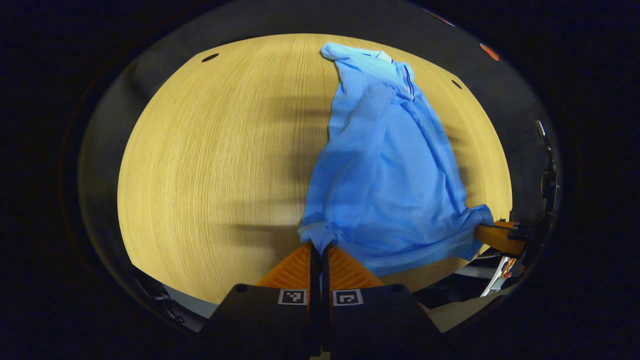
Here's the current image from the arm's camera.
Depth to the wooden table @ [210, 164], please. about 17.8 centimeters
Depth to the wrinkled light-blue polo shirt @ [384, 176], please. about 19.2 centimeters
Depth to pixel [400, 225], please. about 17.7 centimeters
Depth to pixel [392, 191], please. about 18.7 centimeters
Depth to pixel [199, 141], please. about 18.3 centimeters
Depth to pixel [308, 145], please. about 19.7 centimeters
